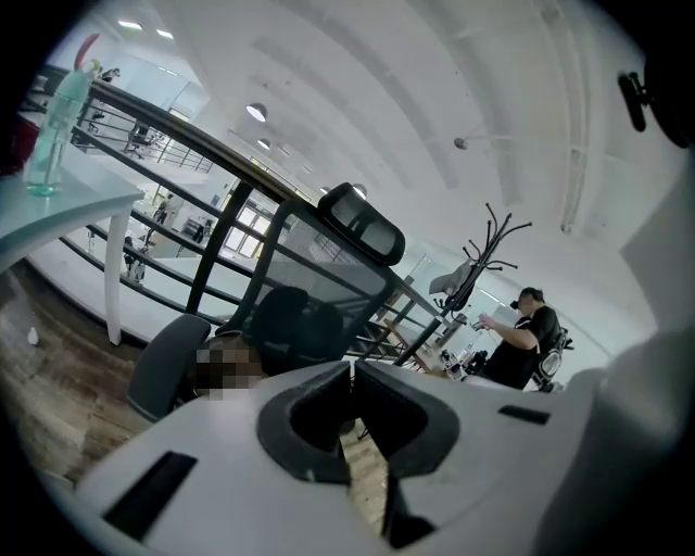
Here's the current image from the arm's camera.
| real distance the chair @ <325, 272> to the spot at <337, 129> | 4.26 m |
| the spot at <353, 139> vs the chair @ <325, 272> depth delta | 2.62 m |
| depth order the spot at <291, 214> vs the spot at <436, 355> - farther | the spot at <436, 355> |
